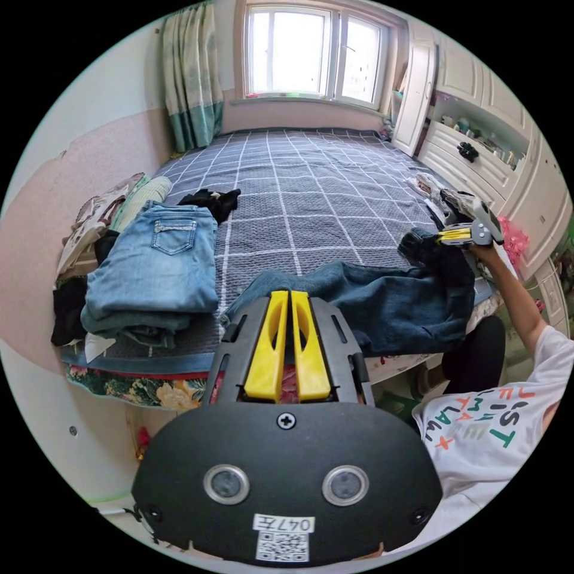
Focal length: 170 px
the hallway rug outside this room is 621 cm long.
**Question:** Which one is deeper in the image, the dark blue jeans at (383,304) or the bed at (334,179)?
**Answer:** I'd go with the bed.

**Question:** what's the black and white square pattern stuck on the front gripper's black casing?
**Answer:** a qr code sticker

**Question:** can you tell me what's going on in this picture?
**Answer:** someone in a white t-shirt is using hand-held grippers with yellow tips to handle clothes on a bed in a bright bedroom.

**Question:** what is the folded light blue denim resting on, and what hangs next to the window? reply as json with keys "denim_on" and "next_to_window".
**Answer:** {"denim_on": "bed", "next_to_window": "curtain"}

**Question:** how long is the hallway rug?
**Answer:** 621 cm

